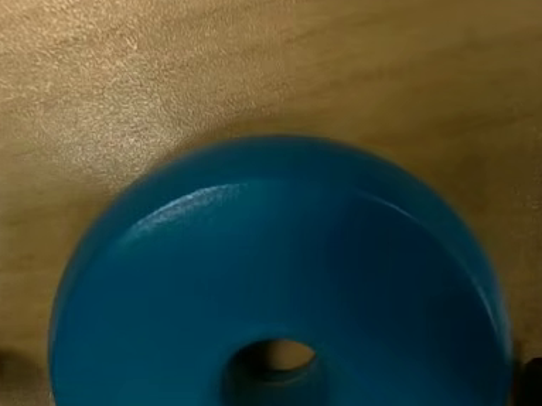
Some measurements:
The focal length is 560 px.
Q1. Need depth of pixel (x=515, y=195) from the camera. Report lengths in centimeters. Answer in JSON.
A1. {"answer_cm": 8.9}

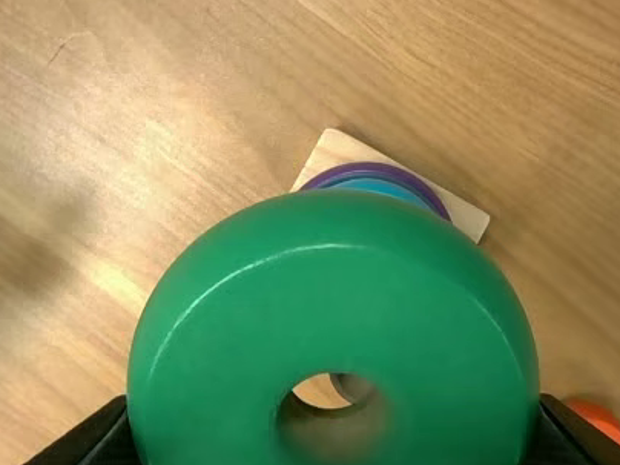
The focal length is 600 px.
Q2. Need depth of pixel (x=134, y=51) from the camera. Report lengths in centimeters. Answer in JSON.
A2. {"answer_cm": 28.3}

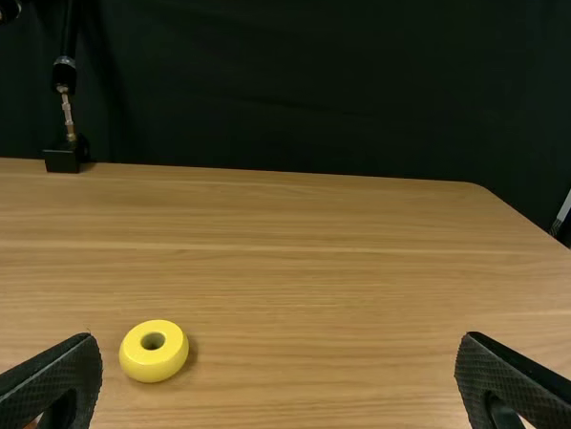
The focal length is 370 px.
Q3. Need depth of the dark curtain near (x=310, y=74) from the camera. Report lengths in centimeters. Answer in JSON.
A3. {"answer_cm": 64.4}

